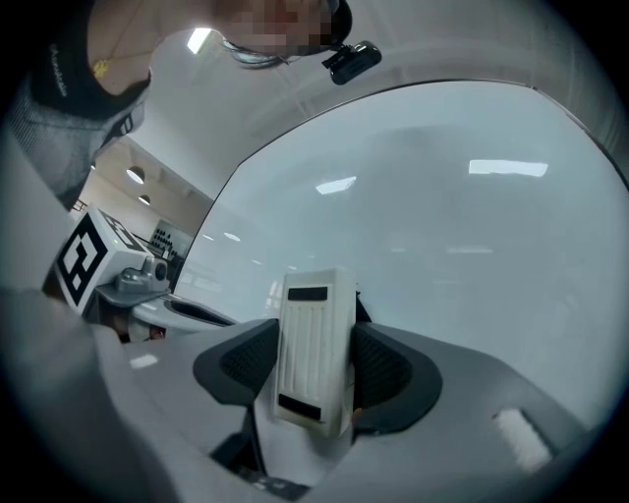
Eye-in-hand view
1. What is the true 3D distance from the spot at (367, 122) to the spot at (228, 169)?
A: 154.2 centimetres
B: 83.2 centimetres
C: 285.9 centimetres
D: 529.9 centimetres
C
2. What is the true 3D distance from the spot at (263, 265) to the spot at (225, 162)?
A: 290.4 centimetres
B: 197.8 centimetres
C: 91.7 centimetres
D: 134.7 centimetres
A
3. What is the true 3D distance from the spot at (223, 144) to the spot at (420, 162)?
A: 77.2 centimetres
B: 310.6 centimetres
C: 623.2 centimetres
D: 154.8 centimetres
B
